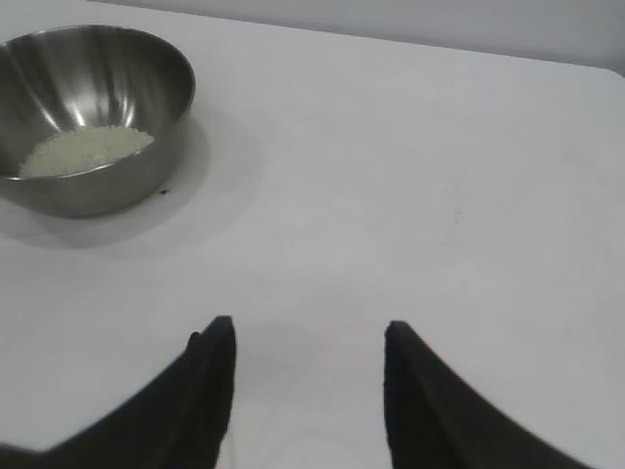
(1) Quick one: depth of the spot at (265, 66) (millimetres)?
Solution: 517
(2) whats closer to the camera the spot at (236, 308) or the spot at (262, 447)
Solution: spot at (262, 447)
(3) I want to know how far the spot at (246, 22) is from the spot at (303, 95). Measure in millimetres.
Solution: 148
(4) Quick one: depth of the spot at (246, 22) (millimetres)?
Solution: 571
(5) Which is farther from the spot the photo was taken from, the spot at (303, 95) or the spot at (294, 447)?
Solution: spot at (303, 95)
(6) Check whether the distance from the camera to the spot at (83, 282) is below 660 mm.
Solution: yep
